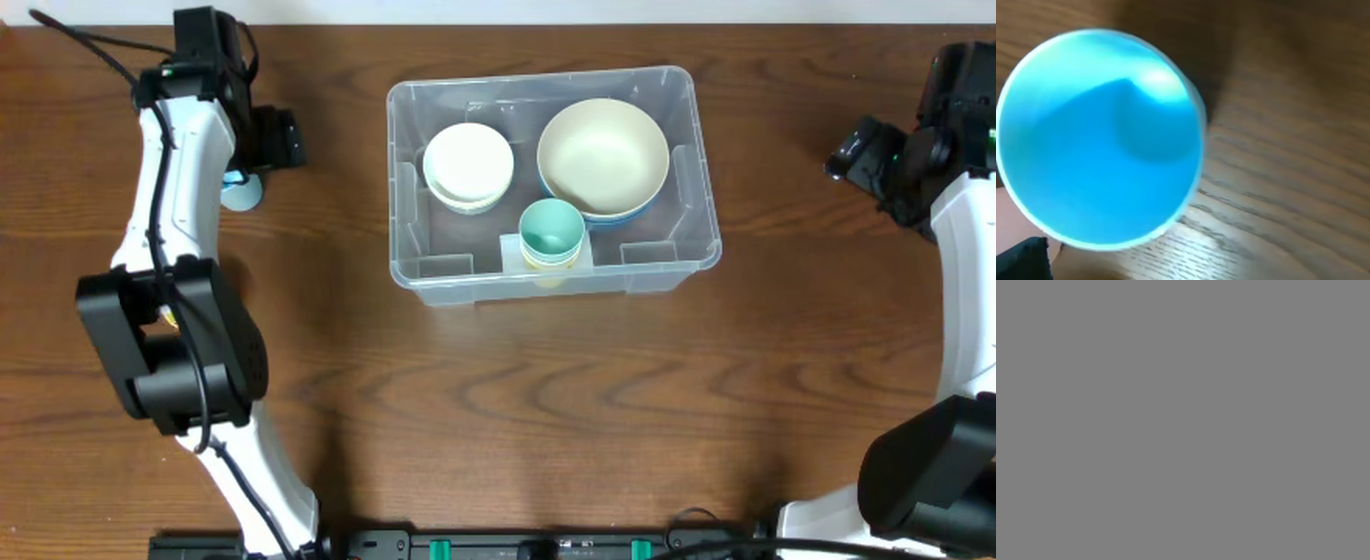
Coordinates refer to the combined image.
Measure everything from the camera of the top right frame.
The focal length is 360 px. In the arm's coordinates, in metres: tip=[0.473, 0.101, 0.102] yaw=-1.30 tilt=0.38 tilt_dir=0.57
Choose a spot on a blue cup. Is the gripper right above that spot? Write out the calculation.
Blue cup: pixel (1100, 138)
Spot straight below the gripper: (1224, 169)
Offset right in the image ≈ -0.065 m
Offset up in the image ≈ 0.019 m
Image right, in the arm's axes = (cos(yaw), sin(yaw)) = (cos(-1.30), sin(-1.30)) = (0.267, -0.964)
Image up, in the arm's axes = (-sin(yaw), cos(yaw)) = (0.964, 0.267)
Move = offset right × image right + offset up × image up = -0.065 × (0.267, -0.964) + 0.019 × (0.964, 0.267) = (0.001, 0.068) m
Goal = tip + move = (0.473, 0.101) + (0.001, 0.068) = (0.474, 0.169) m
Distance to move = √(0.001² + 0.068²) = 0.068 m
Lined up (within 0.02 m)? 0.068 ≥ 0.02, so no
